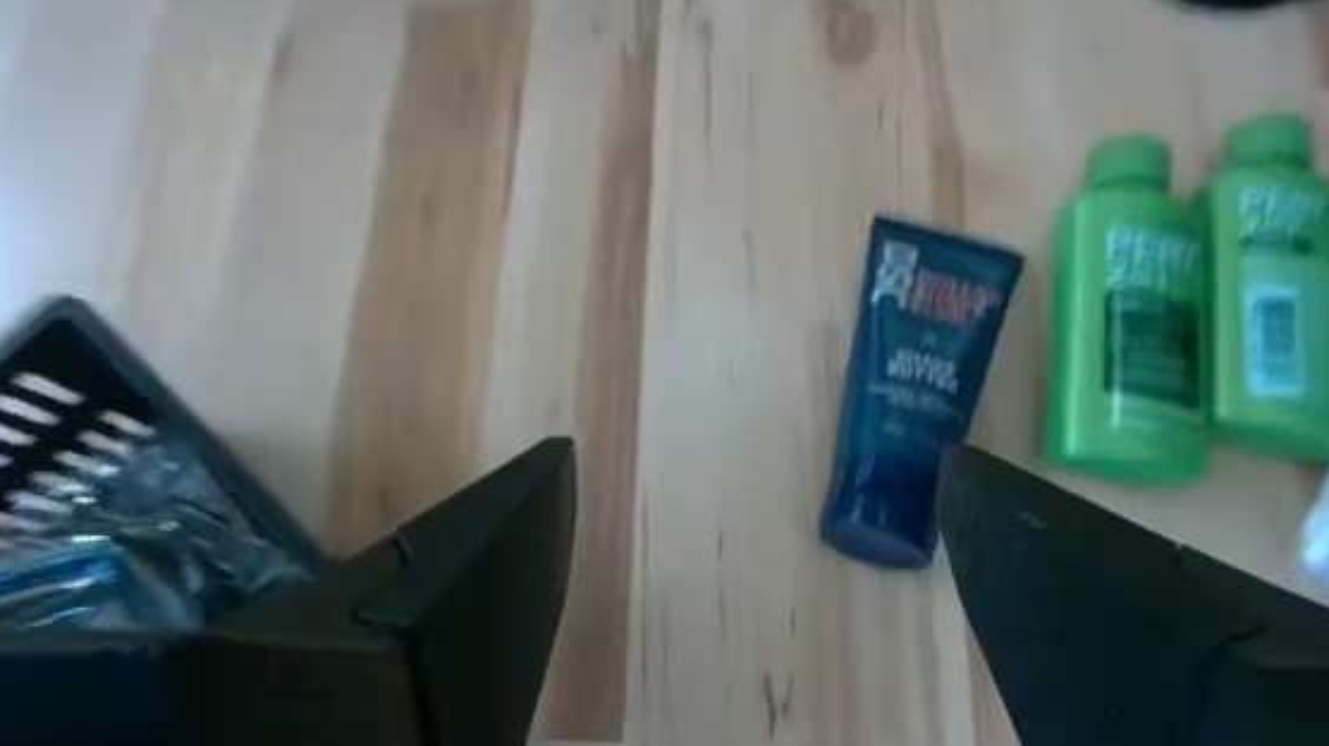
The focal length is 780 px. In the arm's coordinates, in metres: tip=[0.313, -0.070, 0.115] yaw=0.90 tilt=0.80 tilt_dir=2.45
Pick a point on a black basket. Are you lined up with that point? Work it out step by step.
Black basket: pixel (63, 493)
Where the gripper would land, going straight down: (719, 604)
Error right in the image: about -0.165 m
Error up in the image: about 0.023 m
Image right, in the arm's axes = (cos(yaw), sin(yaw)) = (cos(0.90), sin(0.90)) = (0.622, 0.783)
Image up, in the arm's axes = (-sin(yaw), cos(yaw)) = (-0.783, 0.622)
Move = error right * image right + error up * image up = -0.165 * (0.622, 0.783) + 0.023 * (-0.783, 0.622) = (-0.121, -0.115) m
New position = tip + move = (0.313, -0.070) + (-0.121, -0.115) = (0.192, -0.185) m
Distance to move = sqrt((-0.121)^2 + (-0.115)^2) = 0.167 m
Lined up (within 0.02 m)? 0.167 >= 0.02, so no
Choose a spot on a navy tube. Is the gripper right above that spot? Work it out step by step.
Navy tube: pixel (919, 386)
Where the gripper would land, going straight down: (719, 604)
Error right in the image: about 0.051 m
Error up in the image: about 0.050 m
Image right, in the arm's axes = (cos(yaw), sin(yaw)) = (cos(0.90), sin(0.90)) = (0.622, 0.783)
Image up, in the arm's axes = (-sin(yaw), cos(yaw)) = (-0.783, 0.622)
Move = error right * image right + error up * image up = 0.051 * (0.622, 0.783) + 0.050 * (-0.783, 0.622) = (-0.007, 0.071) m
New position = tip + move = (0.313, -0.070) + (-0.007, 0.071) = (0.306, 0.001) m
Distance to move = sqrt((-0.007)^2 + 0.071^2) = 0.071 m
Lined up (within 0.02 m)? 0.071 >= 0.02, so no
